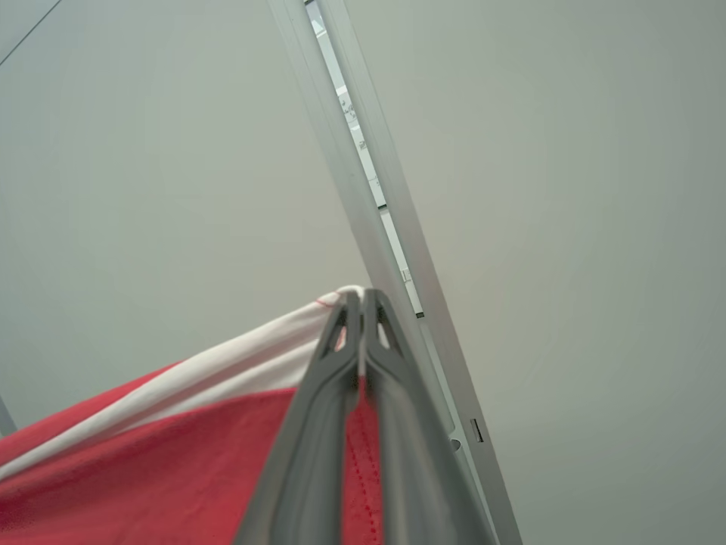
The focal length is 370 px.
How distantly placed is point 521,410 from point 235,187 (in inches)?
19.09

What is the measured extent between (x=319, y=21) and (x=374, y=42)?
7.3 centimetres

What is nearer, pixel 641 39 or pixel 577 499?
pixel 641 39

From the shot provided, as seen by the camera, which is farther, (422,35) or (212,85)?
(212,85)

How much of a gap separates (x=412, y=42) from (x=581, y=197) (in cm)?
25.8

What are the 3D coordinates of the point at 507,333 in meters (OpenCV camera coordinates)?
(0.179, 0.076, 0.468)

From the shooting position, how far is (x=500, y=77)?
410 millimetres

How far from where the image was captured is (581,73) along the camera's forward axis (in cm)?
38.9

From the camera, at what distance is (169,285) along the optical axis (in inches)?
22.79

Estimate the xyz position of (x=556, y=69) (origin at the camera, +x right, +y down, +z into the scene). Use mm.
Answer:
(205, -216, 394)

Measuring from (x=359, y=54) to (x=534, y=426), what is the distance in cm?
51.4

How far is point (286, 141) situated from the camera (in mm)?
478

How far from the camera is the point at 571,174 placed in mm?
411

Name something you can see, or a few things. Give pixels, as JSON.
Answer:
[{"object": "garment", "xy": [169, 462]}]

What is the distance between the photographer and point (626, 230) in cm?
40.7

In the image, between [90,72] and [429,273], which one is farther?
[90,72]

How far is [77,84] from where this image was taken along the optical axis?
1.784 ft

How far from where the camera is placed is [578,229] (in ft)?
1.380
